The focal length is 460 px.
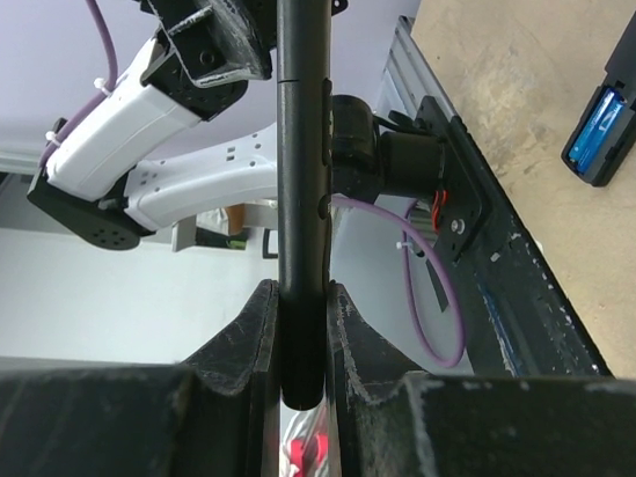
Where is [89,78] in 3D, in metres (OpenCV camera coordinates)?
(-0.328, -0.230, 0.640)

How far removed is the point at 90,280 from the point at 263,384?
2859 millimetres

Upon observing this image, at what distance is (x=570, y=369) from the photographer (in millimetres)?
271

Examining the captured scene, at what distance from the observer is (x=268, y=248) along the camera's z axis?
8.136 feet

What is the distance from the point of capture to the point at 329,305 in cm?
11.8

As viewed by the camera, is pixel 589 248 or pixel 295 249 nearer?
pixel 295 249

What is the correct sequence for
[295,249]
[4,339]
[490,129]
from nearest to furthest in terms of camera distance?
[295,249] → [490,129] → [4,339]

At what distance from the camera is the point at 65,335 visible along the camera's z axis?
2393 millimetres

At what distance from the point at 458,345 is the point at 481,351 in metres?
0.02

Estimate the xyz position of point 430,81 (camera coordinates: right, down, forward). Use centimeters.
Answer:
(12.9, -18.1, 52.3)

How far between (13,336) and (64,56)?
2.28 metres

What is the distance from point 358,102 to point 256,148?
0.10 meters

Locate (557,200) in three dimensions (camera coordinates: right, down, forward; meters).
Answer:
(0.157, -0.025, 0.298)

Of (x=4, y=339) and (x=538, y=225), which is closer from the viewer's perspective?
(x=538, y=225)

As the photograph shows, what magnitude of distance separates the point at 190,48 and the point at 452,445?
193 millimetres

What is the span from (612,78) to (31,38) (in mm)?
672

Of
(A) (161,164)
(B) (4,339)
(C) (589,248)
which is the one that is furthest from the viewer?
(B) (4,339)

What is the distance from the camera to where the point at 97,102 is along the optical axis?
0.38 metres

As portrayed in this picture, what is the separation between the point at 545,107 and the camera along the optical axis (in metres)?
0.32

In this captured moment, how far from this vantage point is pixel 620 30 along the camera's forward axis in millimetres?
258

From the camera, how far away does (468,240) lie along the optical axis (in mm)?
390

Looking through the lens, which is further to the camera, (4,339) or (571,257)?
(4,339)

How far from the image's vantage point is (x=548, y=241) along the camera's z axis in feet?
1.00
